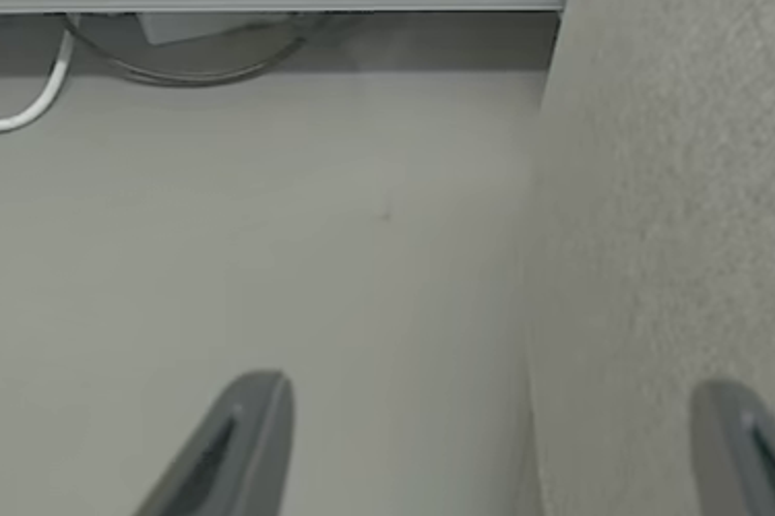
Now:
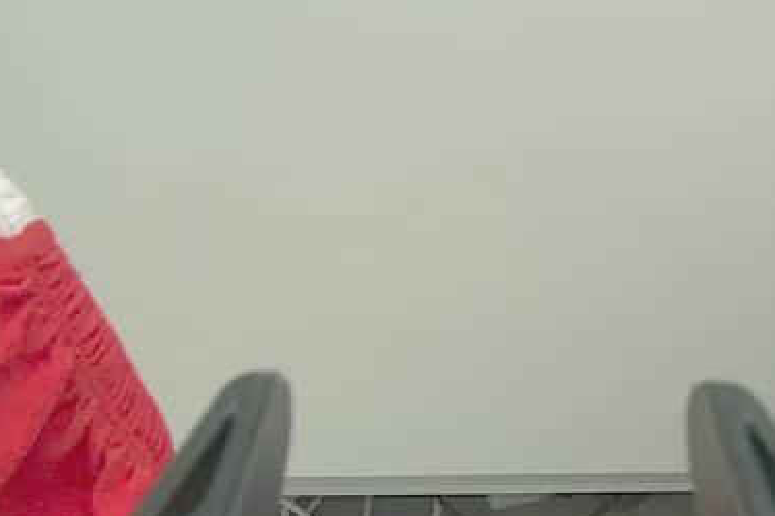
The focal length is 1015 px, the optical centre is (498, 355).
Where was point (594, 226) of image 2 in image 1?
out of view
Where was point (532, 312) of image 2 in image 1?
out of view
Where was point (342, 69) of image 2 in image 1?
out of view
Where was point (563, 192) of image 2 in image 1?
out of view
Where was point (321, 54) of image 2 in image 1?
out of view
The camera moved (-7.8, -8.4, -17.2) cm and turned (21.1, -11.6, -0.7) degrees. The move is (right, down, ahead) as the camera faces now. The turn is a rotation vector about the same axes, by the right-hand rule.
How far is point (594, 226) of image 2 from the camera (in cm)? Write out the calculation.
Match in image 1: out of view, so can't triangulate
Depth ~ 69.7 cm
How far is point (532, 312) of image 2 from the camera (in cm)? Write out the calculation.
Match in image 1: out of view, so can't triangulate
Depth ~ 73.5 cm
